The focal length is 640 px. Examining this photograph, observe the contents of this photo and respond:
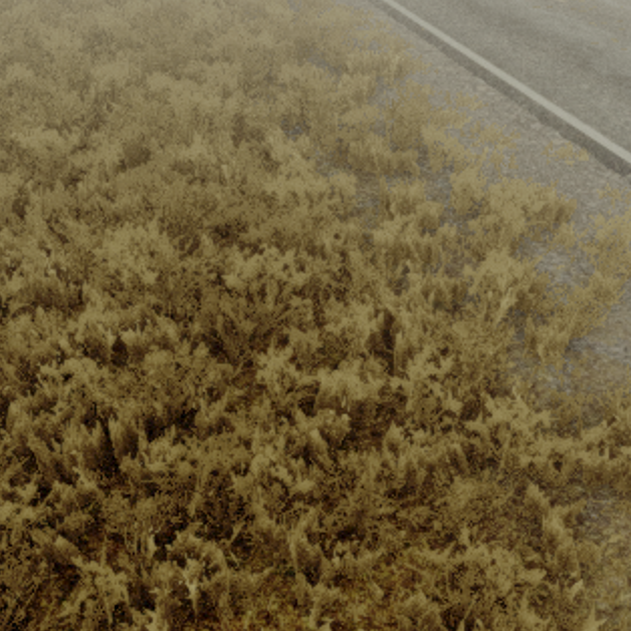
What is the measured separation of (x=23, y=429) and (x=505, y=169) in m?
6.10

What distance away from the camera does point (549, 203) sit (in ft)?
21.9

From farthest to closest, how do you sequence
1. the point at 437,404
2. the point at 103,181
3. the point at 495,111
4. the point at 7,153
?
the point at 495,111, the point at 7,153, the point at 103,181, the point at 437,404

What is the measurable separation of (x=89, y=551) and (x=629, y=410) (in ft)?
12.3

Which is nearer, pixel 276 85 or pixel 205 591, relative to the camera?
pixel 205 591

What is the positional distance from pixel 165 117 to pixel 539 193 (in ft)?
14.5

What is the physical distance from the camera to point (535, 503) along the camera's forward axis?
13.4ft

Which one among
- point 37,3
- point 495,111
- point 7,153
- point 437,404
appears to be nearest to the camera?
point 437,404

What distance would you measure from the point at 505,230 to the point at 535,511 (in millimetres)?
2777

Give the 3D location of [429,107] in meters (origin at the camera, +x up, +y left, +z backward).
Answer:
(2.74, -1.50, -8.45)

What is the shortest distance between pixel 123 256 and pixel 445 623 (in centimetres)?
348

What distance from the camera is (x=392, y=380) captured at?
445 centimetres

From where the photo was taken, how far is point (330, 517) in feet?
12.5

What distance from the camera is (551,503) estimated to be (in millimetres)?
4233

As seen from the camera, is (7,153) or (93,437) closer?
(93,437)

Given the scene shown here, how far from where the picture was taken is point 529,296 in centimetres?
553

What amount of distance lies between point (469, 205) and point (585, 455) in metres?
3.66

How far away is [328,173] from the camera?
7.68 metres

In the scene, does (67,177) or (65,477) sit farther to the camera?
(67,177)

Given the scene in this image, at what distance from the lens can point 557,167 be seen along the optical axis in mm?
7960

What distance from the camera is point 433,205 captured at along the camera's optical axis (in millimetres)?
6628

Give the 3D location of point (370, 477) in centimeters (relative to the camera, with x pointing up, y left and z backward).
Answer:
(-96, -33, -381)

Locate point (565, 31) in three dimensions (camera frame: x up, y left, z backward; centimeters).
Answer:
(526, -463, -1185)
